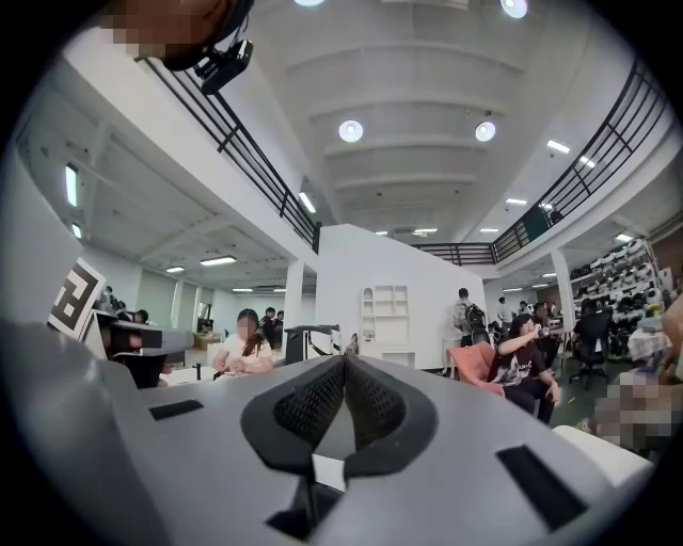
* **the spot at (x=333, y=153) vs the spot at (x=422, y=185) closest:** The spot at (x=333, y=153).
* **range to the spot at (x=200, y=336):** 14 ft.
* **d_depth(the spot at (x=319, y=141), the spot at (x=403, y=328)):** 3 ft.
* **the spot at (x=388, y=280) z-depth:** 12 ft.
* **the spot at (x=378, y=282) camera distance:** 12 ft.
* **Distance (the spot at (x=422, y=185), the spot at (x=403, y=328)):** 18 ft.
